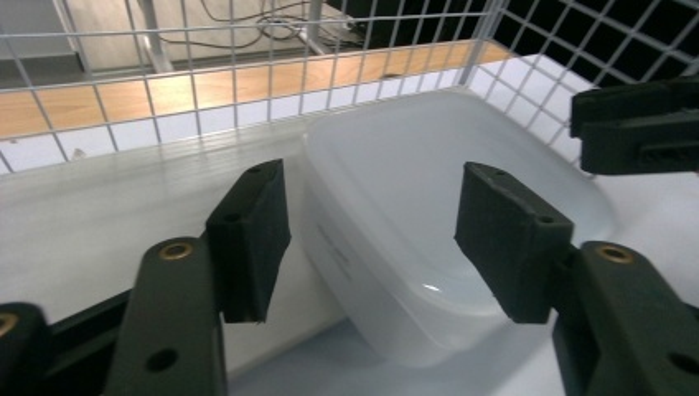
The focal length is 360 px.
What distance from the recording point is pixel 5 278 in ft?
0.51

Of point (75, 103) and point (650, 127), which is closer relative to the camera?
point (650, 127)

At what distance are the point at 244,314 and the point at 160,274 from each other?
0.90 inches

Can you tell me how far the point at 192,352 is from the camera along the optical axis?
4.8 centimetres

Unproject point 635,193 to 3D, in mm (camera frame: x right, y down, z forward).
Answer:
(251, -4, 311)

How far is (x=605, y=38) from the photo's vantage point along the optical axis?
0.59 m

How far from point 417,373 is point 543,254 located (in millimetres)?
119

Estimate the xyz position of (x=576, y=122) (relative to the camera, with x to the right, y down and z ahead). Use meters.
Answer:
(0.116, -0.039, 0.182)

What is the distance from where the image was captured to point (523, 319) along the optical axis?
0.09 m

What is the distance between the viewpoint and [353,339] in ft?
0.59

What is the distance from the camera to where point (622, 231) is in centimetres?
27.4

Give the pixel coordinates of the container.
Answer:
(445, 180)

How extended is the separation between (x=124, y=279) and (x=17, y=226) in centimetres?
6.4

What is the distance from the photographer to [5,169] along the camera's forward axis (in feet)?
0.68

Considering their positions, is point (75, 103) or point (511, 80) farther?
point (511, 80)

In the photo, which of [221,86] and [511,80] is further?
[511,80]

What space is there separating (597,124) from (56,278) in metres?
0.25

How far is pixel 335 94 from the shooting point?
1.057ft
